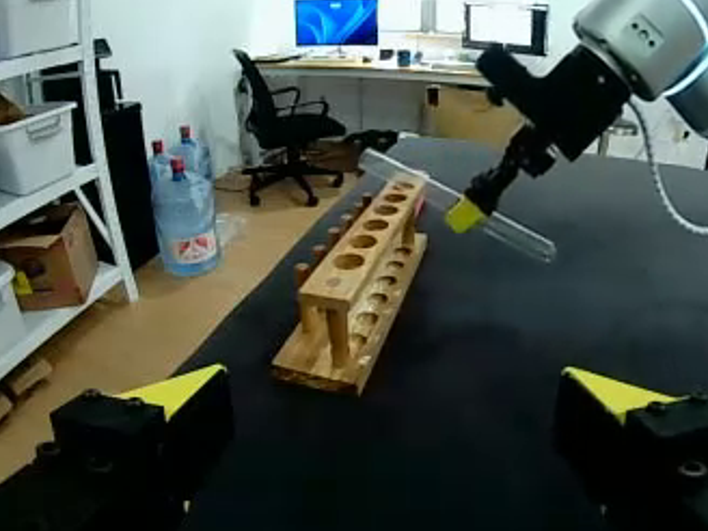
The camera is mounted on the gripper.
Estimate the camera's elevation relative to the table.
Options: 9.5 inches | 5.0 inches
9.5 inches
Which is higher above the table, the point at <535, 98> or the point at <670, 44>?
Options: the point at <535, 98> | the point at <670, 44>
the point at <670, 44>
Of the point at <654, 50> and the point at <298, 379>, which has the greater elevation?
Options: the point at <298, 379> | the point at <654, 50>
the point at <654, 50>
